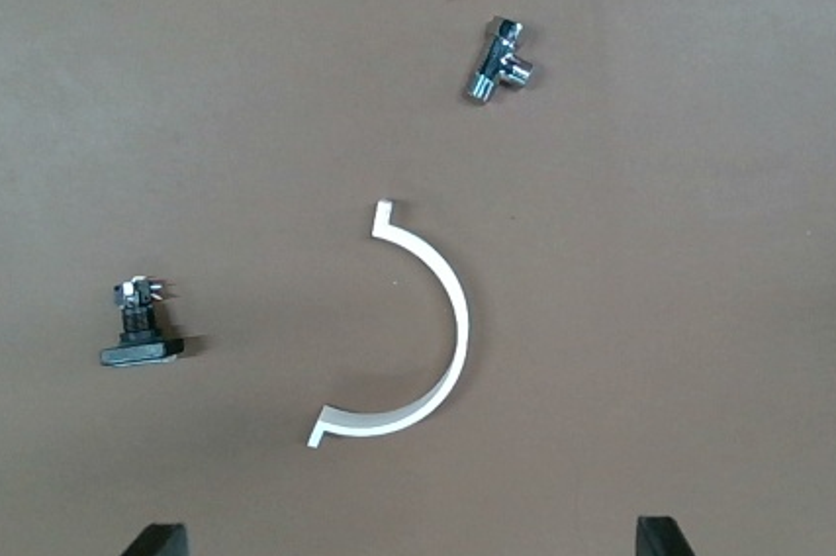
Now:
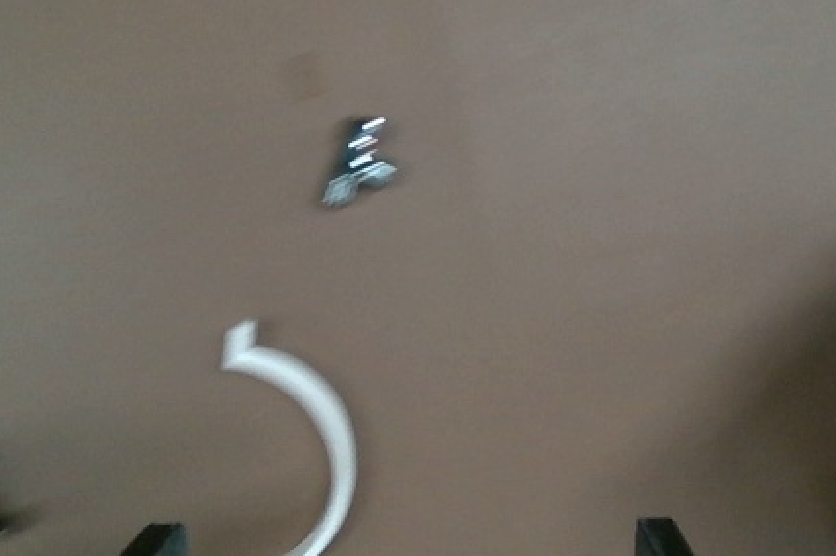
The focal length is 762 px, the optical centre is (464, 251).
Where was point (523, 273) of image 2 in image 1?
[647, 181]
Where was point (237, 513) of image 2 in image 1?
[369, 365]
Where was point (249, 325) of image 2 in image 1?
[392, 204]
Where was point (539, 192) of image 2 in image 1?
[672, 105]
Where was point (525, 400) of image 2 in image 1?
[635, 300]
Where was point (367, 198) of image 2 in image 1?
[505, 97]
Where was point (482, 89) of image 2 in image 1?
out of view
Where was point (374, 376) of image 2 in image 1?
[498, 262]
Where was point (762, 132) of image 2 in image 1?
out of view
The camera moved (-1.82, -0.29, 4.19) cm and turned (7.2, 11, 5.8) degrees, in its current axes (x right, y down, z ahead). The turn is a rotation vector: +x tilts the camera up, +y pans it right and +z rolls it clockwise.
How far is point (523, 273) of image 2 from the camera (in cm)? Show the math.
Same point in image 1: (647, 181)
Lens distortion: small
Corrected for the turn = (647, 181) rotated by (-7.2, -11, -5.8) degrees = (494, 267)
Disparity in x = 494 − 523 = -29 px
Pixels from centre = 494 − 464 = 30 px
Depth = (focal length × move right − pixels from centre × move ahead) ÷ disparity = (762 × (-1.82) − 30 × 4.19) ÷ (-29) = (-1386.84 − 125.7) ÷ (-29) = -1512.54 ÷ (-29) = 52.2 cm
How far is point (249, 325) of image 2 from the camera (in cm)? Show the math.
Same point in image 1: (392, 204)
Lens distortion: small
Corrected for the turn = (392, 204) rotated by (-7.2, -11, -5.8) degrees = (240, 316)
Disparity in x = 240 − 249 = -9 px, too small to triangulate
Depth by eye ≈ 49.8 cm
